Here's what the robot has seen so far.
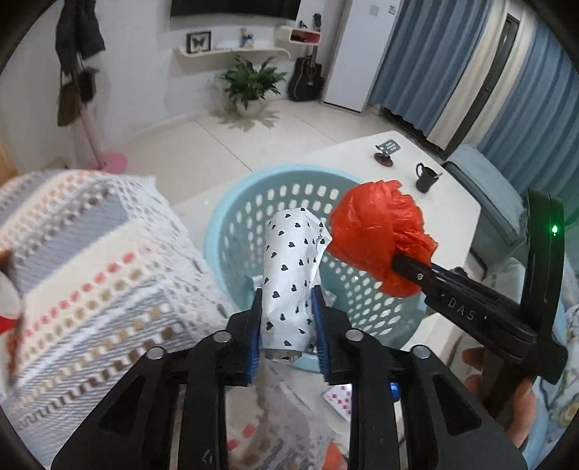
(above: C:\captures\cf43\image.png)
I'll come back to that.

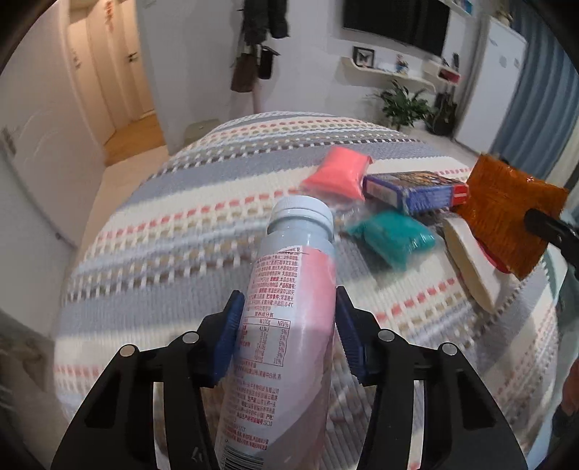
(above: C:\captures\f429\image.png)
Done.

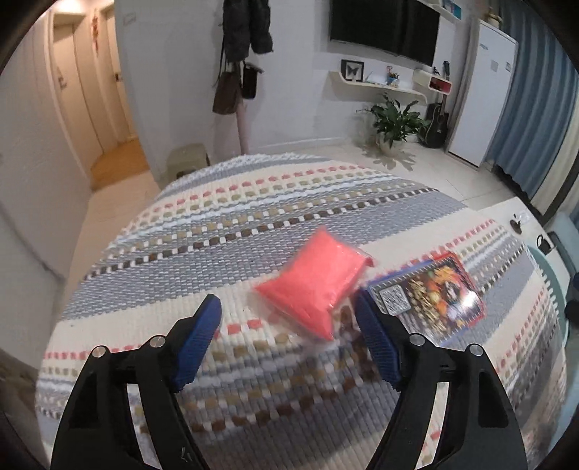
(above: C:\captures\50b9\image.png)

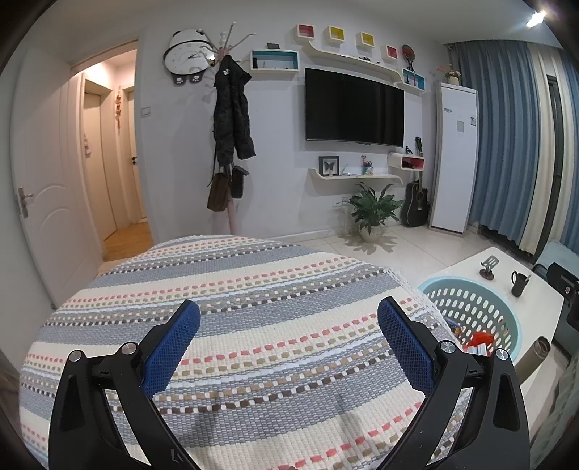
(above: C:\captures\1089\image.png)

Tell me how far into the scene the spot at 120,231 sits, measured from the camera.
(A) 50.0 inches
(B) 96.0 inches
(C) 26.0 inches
(B)

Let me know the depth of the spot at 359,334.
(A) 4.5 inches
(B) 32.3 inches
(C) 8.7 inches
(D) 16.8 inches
(C)

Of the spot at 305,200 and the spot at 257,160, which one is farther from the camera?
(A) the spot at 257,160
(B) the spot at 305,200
(B)

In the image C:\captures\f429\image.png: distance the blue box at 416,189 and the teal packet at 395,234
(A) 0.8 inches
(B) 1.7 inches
(B)

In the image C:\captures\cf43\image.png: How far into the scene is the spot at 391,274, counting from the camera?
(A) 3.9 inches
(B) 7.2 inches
(B)

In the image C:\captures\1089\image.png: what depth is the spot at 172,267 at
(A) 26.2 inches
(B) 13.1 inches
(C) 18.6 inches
(B)

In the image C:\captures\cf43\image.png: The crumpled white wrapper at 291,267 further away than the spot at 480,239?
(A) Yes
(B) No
(B)

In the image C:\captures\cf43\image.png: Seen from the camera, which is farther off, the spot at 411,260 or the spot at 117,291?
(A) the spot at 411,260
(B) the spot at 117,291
(A)

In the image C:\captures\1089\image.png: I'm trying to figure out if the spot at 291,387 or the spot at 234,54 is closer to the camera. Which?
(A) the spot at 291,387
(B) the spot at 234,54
(A)

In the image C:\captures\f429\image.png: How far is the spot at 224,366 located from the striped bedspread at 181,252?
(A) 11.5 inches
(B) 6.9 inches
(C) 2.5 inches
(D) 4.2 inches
(D)

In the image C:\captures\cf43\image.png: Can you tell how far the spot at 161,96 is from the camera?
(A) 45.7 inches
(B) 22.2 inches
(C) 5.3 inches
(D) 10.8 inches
(A)

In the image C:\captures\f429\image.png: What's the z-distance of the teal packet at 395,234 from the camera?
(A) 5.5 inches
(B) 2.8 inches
(A)

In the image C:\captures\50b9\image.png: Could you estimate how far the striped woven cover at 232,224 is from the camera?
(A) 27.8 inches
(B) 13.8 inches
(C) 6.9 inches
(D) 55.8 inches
(C)

